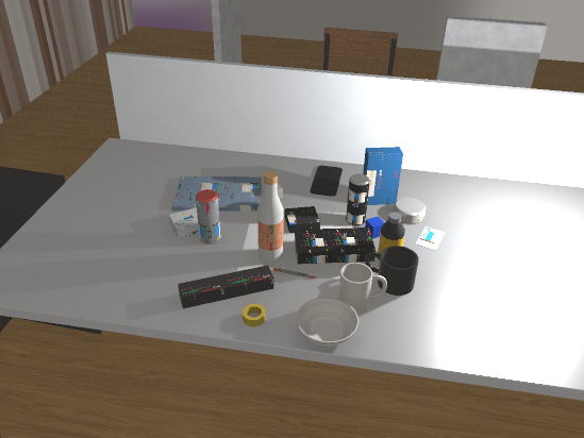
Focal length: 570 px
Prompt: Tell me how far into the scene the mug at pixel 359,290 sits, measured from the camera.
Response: 3.9 ft

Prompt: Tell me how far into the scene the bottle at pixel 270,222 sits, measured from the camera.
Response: 4.3 ft

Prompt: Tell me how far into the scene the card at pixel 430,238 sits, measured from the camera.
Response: 4.8 ft

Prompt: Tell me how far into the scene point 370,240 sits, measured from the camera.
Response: 4.6 ft

